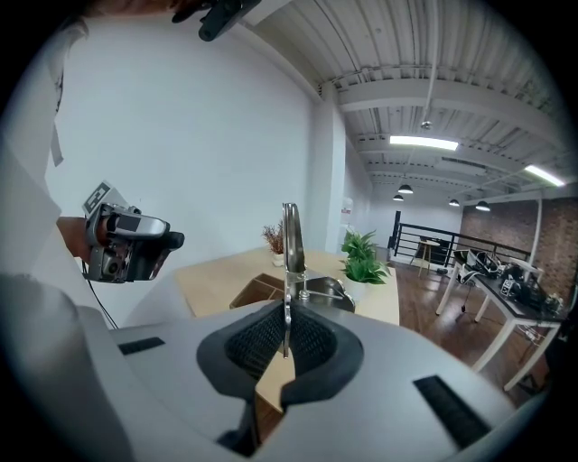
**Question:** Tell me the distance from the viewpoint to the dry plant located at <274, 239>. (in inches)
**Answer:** approx. 30.3 inches

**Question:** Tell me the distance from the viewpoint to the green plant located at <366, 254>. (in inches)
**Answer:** approx. 18.5 inches

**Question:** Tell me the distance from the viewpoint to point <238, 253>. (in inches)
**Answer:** approx. 38.7 inches

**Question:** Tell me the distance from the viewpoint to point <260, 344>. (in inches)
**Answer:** approx. 3.0 inches

